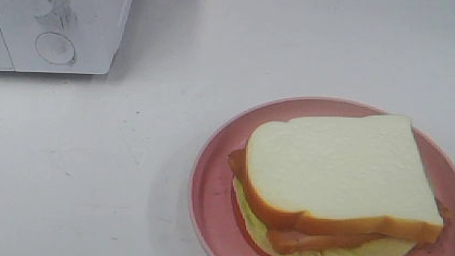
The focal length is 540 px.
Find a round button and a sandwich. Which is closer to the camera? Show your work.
Round button: at (56, 48), depth ≈ 50.5 cm
Sandwich: at (333, 195), depth ≈ 38.4 cm
Comparison: 38.4 < 50.5
Closer: sandwich
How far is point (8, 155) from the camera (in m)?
0.484
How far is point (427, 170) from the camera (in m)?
0.440
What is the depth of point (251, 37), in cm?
59.1
